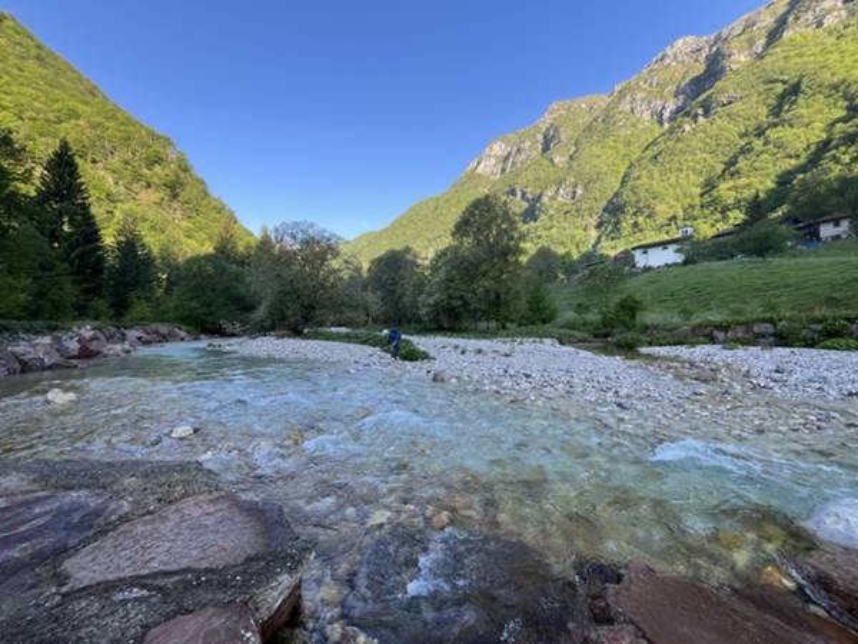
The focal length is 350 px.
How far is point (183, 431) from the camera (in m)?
5.31
